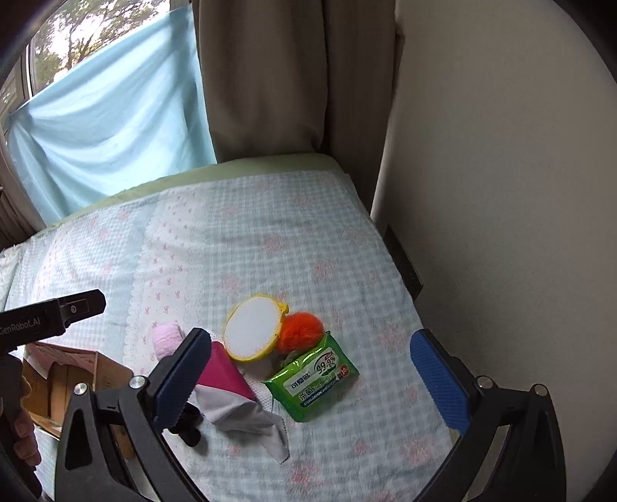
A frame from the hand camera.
Question: Report the depth value at the spot at <142, 401>. Measure in inches. No need to be exact. Write numbers in words.
Answer: Two inches

Question: What's the range from the camera to the spot at <461, 193> (inches)? No need to be exact. Write numbers in words.
Answer: Sixteen inches

Question: distance from camera to the spot at <428, 194> (inches)? No need to be exact. Write numbers in words.
Answer: Twenty inches

Question: From the viewpoint of this shot, is the spot at <345, 355> under 10 inches away? Return a boolean.
Answer: False

Question: Give the depth of the spot at <381, 103> relative to the camera. Measure in inches. No need to be exact. Write numbers in words.
Answer: Twenty-two inches

Question: Check which of the spot at <282, 151> and the spot at <459, 306> is farther from the camera.
Answer: The spot at <282, 151>

